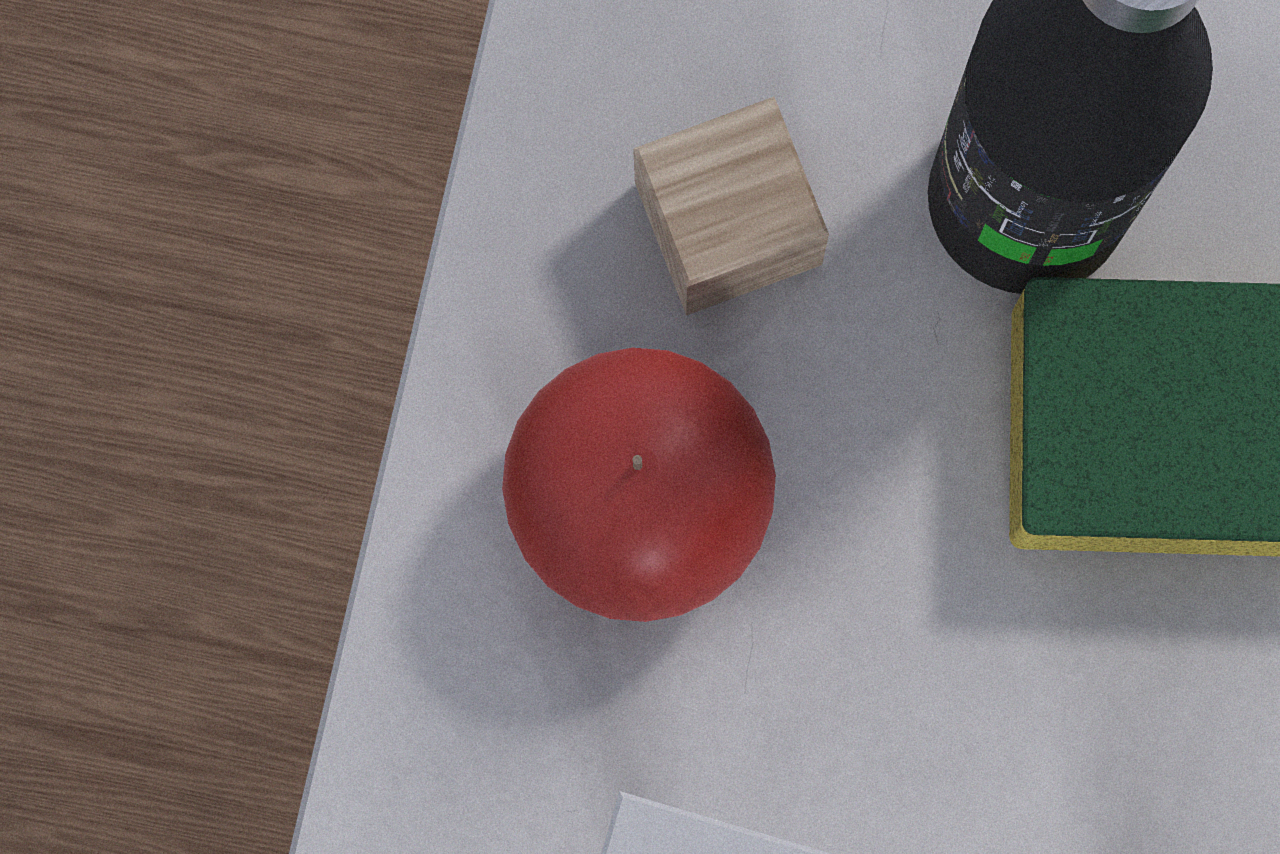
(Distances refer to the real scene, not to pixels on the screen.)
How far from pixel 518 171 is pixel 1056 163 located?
7.99 inches

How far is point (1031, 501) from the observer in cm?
83.8

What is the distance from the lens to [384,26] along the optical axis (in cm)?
184.0

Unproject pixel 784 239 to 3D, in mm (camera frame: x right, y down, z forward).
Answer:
(41, -53, 847)

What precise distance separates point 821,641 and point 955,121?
16.1 cm

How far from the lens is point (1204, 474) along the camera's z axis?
83.9 centimetres

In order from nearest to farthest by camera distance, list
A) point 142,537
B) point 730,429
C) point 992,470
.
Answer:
point 730,429, point 992,470, point 142,537

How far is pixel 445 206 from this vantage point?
2.933 ft

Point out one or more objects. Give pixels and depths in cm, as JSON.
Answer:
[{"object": "block", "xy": [730, 205], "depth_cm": 84.9}]

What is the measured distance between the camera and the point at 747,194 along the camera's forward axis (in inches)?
33.43

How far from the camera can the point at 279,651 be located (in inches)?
70.00

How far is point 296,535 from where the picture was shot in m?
1.79

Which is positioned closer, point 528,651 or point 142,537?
point 528,651

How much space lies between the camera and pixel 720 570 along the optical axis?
0.82m

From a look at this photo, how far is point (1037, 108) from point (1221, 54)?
18.3 cm

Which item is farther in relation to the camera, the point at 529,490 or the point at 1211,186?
the point at 1211,186

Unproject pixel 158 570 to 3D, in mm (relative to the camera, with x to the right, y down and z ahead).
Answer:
(-286, 85, 1787)

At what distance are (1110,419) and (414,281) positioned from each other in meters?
1.01
